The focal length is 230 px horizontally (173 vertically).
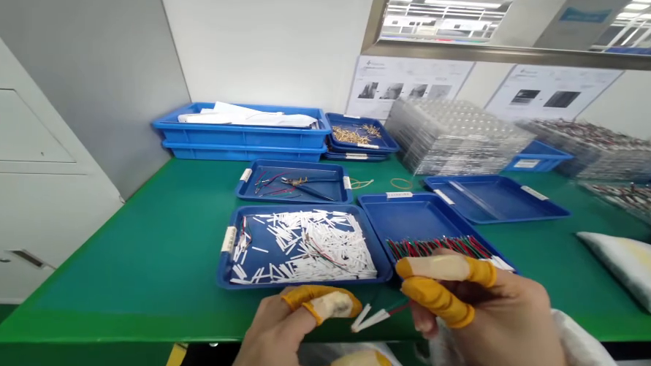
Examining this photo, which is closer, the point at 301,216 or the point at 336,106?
the point at 301,216

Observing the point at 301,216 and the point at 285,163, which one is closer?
the point at 301,216

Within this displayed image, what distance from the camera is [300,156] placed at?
1.776ft

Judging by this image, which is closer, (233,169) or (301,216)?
(301,216)

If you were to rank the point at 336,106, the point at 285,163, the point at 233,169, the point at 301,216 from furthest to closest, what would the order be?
the point at 336,106 > the point at 285,163 > the point at 233,169 > the point at 301,216

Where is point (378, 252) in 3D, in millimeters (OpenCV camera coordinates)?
(73, 128, 341)

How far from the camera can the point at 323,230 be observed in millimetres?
372

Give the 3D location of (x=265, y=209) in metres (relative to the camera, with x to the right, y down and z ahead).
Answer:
(-0.104, 0.059, 0.392)

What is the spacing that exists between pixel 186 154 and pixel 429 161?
1.816 ft

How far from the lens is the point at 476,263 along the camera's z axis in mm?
151

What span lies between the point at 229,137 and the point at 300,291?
16.49 inches

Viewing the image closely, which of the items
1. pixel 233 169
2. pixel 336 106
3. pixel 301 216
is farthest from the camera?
pixel 336 106

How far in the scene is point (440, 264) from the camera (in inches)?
5.97

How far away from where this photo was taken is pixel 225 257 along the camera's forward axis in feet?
0.967

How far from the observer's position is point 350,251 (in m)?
0.348

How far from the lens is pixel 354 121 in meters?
0.679

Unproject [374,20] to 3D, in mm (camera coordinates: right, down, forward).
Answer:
(112, -494, 510)

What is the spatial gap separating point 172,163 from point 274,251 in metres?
0.374

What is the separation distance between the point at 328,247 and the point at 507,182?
0.497 metres

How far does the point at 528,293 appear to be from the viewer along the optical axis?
14.7cm

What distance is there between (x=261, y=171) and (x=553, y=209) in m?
0.578

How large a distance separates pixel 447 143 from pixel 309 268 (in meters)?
0.426

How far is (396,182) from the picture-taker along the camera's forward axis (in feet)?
1.763
